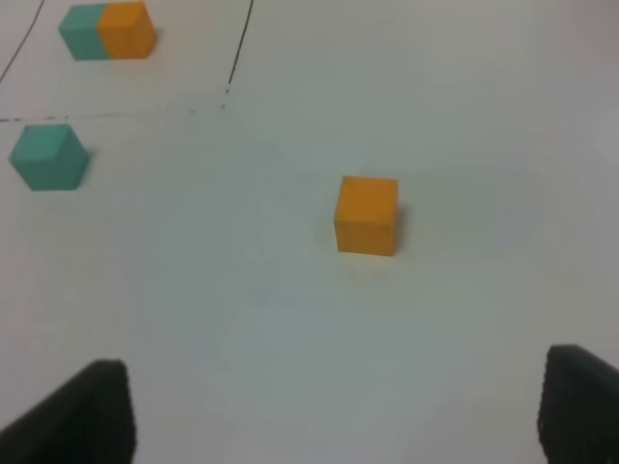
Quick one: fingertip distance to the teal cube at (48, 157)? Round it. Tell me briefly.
The teal cube at (48, 157) is 16 inches away.
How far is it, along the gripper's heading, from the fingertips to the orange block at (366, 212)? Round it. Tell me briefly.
About 11 inches, forward only.
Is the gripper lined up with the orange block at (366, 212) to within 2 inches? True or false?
False
